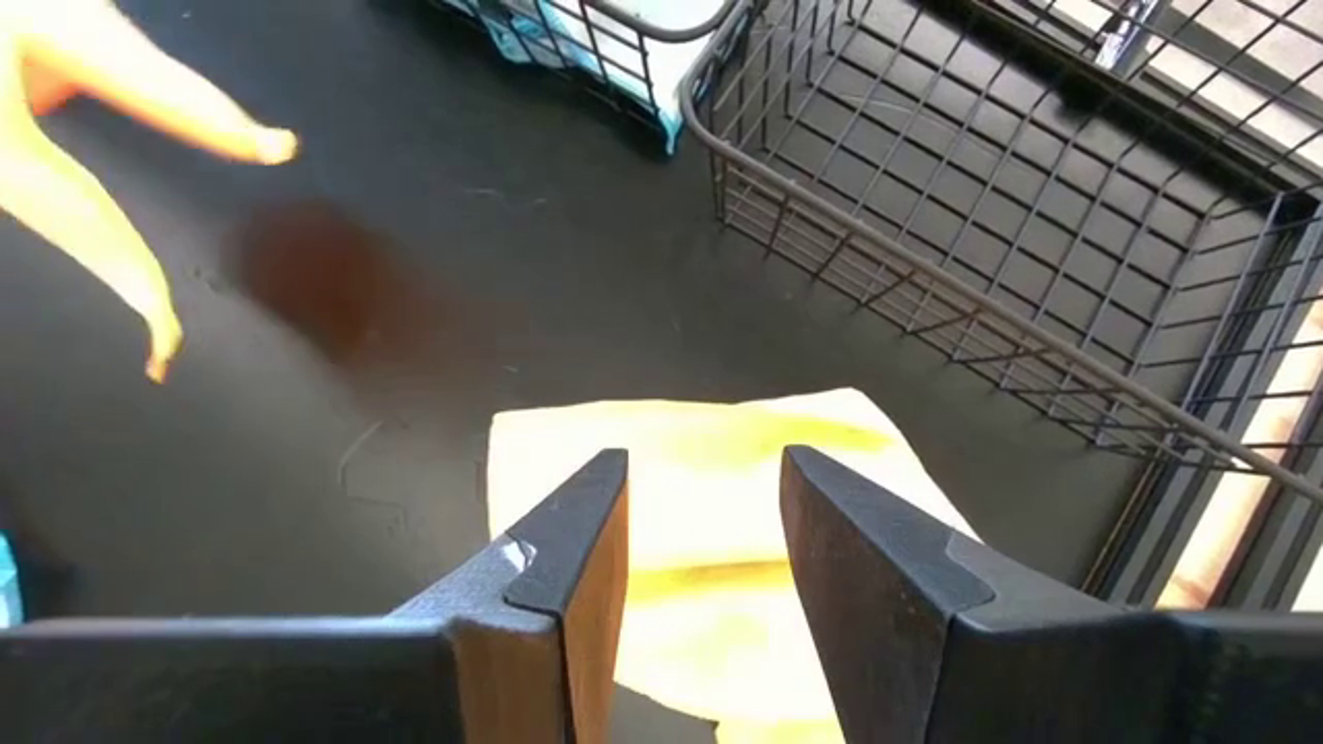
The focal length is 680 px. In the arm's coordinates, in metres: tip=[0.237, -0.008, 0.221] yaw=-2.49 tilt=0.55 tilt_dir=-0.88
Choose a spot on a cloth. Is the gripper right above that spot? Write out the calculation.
Cloth: pixel (693, 519)
Going straight down, the gripper lands at: (692, 493)
Offset right in the image ~ 0.000 m
Offset up in the image ~ -0.011 m
Image right, in the arm's axes = (cos(yaw), sin(yaw)) = (cos(-2.49), sin(-2.49)) = (-0.795, -0.606)
Image up, in the arm's axes = (-sin(yaw), cos(yaw)) = (0.606, -0.795)
Move = offset right * image right + offset up * image up = 0.000 * (-0.795, -0.606) + (-0.011) * (0.606, -0.795) = (-0.007, 0.009) m
Target = tip + move = (0.237, -0.008) + (-0.007, 0.009) = (0.230, 0.001) m
Length of the move = sqrt((-0.007)**2 + 0.009**2) = 0.011 m
Lined up (within 0.02 m)? 0.011 < 0.02, so yes
